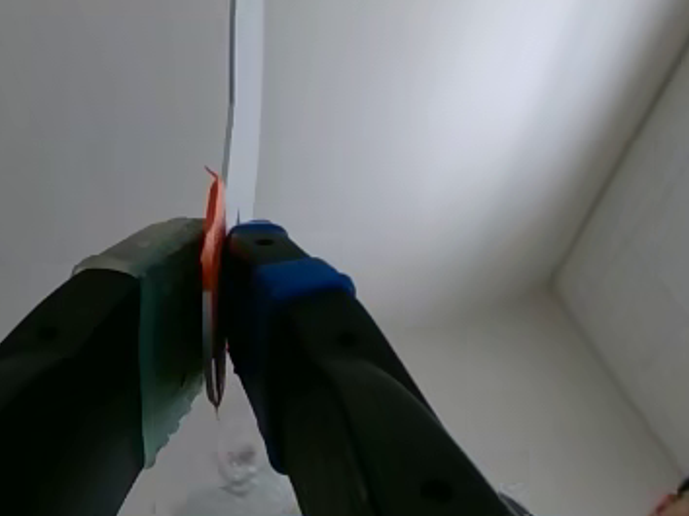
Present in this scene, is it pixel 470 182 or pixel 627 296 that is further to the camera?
pixel 627 296

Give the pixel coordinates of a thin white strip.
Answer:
(238, 59)

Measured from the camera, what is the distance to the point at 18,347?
0.272ft

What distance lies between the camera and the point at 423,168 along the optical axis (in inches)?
70.59

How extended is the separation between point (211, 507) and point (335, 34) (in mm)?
1763

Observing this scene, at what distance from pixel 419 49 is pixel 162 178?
21.71 inches

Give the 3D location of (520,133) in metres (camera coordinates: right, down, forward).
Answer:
(0.415, -0.297, 1.831)

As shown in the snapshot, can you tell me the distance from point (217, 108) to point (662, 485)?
1928mm

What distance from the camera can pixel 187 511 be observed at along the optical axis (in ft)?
8.175

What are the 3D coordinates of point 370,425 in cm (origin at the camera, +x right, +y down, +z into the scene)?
(0.2, 1.6, 7.5)

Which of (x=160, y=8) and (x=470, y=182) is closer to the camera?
(x=160, y=8)

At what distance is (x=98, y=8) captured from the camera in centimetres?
109.8

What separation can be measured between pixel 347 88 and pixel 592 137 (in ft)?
2.642

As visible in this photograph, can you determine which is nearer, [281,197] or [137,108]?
[137,108]

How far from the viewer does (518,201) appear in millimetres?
2112

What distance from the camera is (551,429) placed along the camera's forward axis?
254.5cm

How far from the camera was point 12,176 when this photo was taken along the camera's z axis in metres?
1.293

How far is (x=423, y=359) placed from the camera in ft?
8.657
